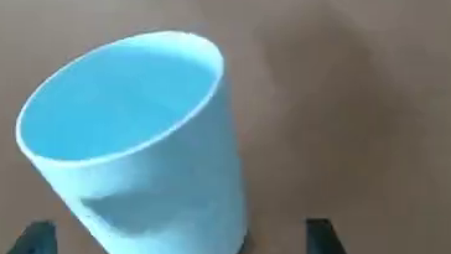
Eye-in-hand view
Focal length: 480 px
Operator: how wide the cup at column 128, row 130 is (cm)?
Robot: around 6.3 centimetres
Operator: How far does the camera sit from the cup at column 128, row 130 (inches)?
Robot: around 8.1 inches
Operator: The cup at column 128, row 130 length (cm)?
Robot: around 9.9 centimetres
